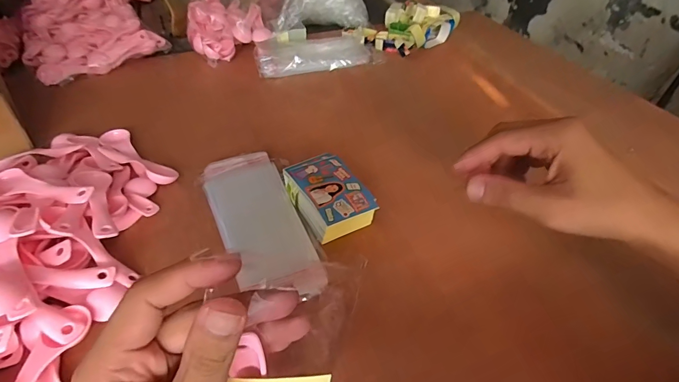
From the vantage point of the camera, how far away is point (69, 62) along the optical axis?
696 mm

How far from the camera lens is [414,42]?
804 millimetres

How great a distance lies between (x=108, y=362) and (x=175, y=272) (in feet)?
0.142

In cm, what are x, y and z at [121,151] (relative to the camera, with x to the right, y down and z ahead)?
(-28.7, -5.3, 50.6)

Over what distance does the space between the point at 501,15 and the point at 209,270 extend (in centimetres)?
176.7

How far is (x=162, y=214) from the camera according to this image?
436mm

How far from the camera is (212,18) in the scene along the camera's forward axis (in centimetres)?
71.7

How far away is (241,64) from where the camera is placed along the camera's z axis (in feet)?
2.390

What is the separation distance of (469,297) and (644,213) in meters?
0.159

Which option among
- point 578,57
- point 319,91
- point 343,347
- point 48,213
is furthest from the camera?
point 578,57

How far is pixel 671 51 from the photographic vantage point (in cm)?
100.4

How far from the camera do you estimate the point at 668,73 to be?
3.300ft

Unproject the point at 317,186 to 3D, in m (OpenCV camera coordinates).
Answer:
(-0.024, -0.005, 0.416)

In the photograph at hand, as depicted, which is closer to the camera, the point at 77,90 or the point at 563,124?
the point at 563,124

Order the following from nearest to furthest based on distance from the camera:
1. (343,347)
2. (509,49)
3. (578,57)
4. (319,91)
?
(343,347), (319,91), (509,49), (578,57)

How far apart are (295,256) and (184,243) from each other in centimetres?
12.3

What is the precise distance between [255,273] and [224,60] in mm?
518

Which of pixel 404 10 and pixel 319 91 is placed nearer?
pixel 319 91

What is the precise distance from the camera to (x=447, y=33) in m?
0.842

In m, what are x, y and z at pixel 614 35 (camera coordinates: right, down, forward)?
(0.819, -0.462, 1.145)

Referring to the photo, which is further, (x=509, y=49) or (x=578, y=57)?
(x=578, y=57)

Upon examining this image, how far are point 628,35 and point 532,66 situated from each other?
0.576 meters

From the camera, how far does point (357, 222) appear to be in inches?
16.55
